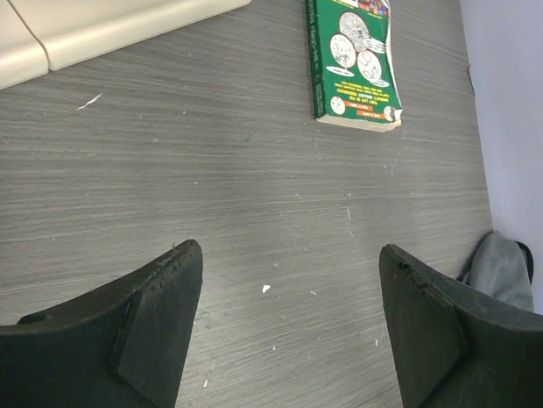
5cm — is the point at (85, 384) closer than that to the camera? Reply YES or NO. NO
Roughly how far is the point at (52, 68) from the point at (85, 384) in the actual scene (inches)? 12.4
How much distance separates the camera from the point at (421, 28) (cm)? 63.8
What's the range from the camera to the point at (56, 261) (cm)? 30.4
